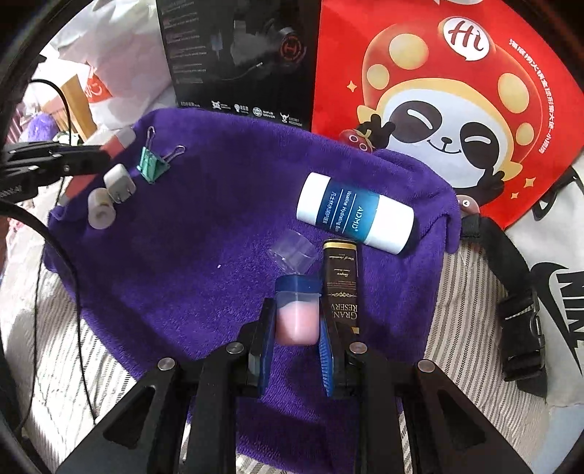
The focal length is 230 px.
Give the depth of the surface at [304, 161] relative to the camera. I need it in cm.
About 17.6 centimetres.
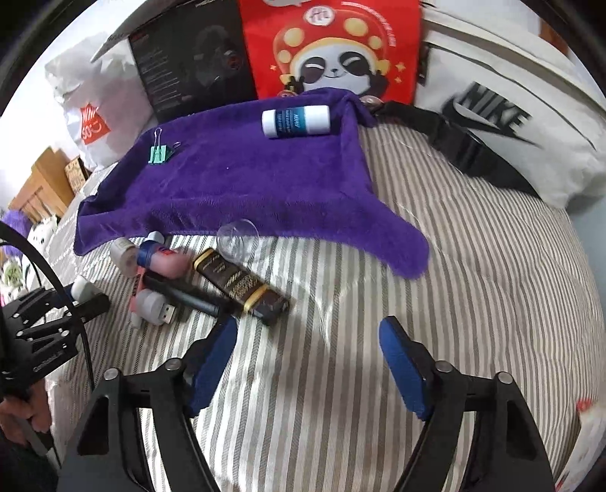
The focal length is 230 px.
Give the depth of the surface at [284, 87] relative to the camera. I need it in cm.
About 26.0 centimetres.
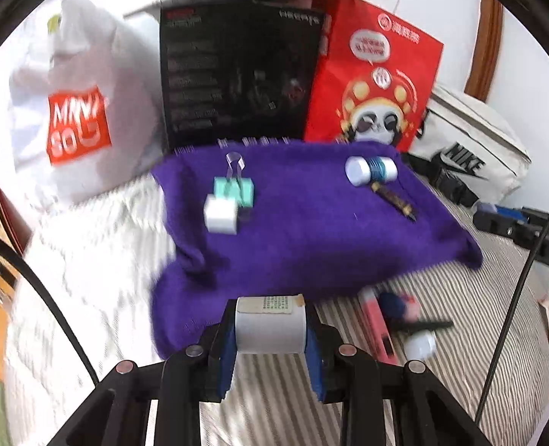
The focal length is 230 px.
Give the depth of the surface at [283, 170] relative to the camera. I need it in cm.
About 30.9 centimetres.
